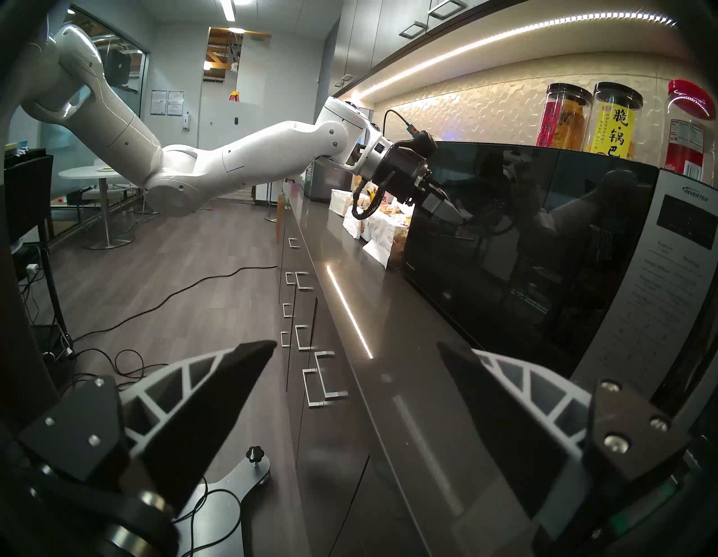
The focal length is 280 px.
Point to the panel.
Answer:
(667, 248)

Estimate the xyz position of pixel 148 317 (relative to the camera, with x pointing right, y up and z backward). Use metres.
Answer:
(-1.311, -0.288, -1.582)

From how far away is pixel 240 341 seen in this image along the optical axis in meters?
1.567

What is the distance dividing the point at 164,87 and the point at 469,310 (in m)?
5.315

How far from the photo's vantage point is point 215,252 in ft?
8.706

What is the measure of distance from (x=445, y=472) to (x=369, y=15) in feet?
5.226

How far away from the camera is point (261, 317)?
181.6 cm

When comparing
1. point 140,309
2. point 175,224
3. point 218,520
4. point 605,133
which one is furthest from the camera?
point 175,224

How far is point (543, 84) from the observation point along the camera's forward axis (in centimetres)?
67.1

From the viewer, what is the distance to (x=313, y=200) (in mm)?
1357

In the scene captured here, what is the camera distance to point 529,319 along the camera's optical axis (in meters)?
0.327

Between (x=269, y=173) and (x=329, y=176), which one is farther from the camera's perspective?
(x=329, y=176)

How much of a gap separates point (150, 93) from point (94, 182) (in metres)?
1.949

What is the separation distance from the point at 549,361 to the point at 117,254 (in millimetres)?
3112

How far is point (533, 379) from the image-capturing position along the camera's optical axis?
7.4 centimetres

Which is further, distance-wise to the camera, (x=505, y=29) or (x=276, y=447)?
(x=276, y=447)

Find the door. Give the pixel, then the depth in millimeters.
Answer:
[505, 248], 370 millimeters

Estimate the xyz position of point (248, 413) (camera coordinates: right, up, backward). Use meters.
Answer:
(-0.477, -0.629, -1.144)

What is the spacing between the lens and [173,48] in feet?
10.989
